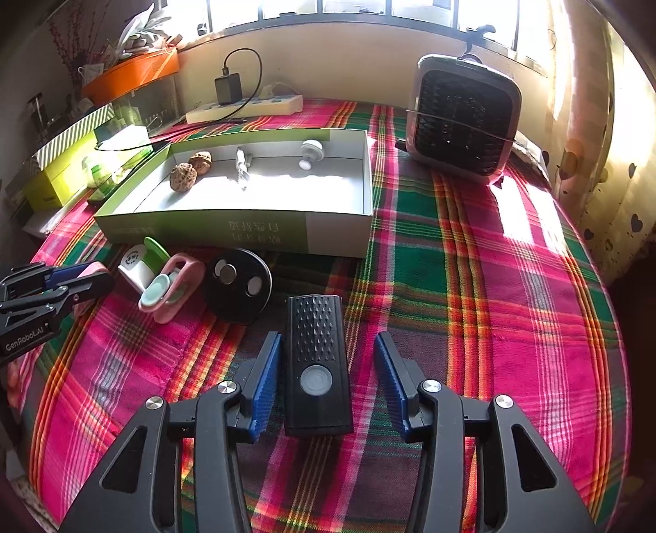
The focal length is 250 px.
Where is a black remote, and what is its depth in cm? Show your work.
Position in the image: (318, 361)
Edges: (282, 367), (347, 363)
Span in pixels = sqrt((347 - 282)**2 + (367 - 363)**2) = 65 px
Physical span ~ 2.8 cm
Distance = focal length * physical span / span in pixels = 250 * 2.8 / 65 = 10.8 cm
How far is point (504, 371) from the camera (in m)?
0.112
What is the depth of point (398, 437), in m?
0.097
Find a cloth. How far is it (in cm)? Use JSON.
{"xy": [472, 287], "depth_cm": 15.0}
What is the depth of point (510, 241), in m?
0.180
